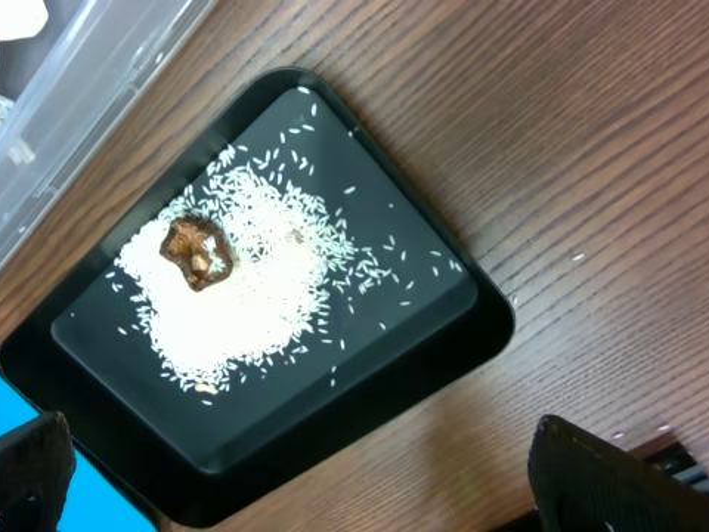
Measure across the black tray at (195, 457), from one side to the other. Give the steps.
Physical span ≈ 19.6 cm
Edges: (138, 202), (367, 431)
Span in pixels = √((367 − 138)² + (431 − 202)²) = 324 px
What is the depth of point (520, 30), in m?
0.233
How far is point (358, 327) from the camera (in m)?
0.301
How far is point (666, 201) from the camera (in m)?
0.253
